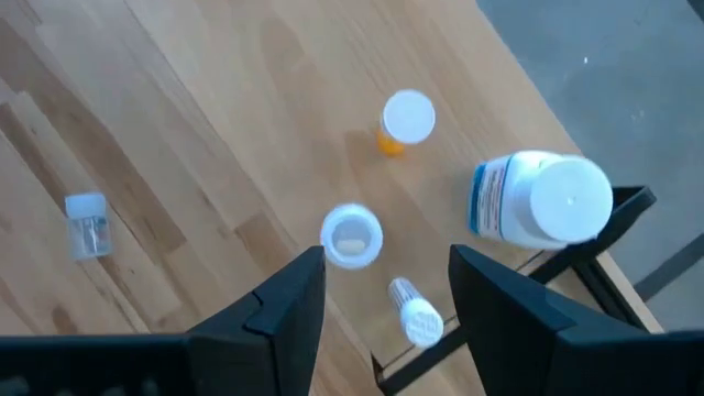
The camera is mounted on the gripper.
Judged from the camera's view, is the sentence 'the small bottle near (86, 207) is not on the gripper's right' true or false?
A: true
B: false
A
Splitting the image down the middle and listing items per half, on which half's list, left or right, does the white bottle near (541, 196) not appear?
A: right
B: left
B
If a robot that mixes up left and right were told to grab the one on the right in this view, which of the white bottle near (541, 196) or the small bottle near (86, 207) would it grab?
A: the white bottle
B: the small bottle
B
